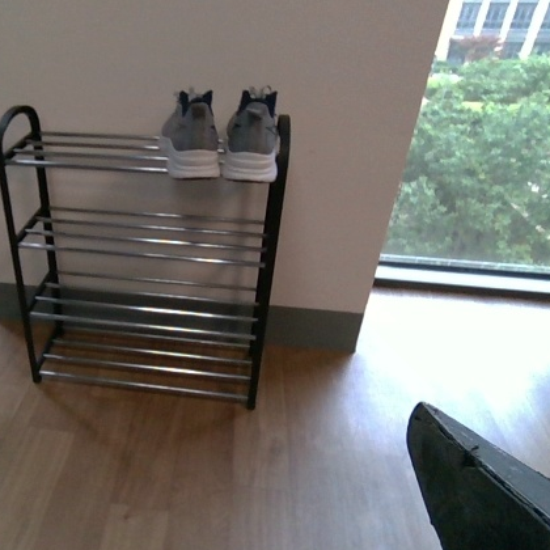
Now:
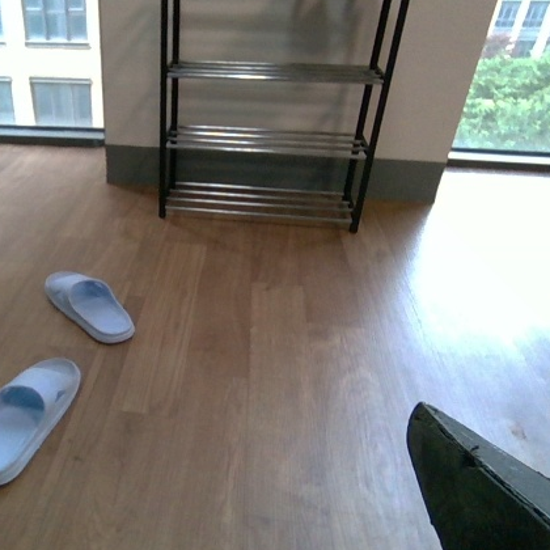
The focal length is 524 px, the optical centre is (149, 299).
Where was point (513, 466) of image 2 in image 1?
on the gripper
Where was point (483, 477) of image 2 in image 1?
on the gripper
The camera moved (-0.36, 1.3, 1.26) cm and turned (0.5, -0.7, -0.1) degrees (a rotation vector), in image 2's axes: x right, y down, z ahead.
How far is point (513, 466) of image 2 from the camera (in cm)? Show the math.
In image 1: it moves with the camera, so can't triangulate
Depth by eye ≈ 7.9 cm
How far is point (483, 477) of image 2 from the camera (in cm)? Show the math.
In image 1: it moves with the camera, so can't triangulate
Depth by eye ≈ 7.9 cm
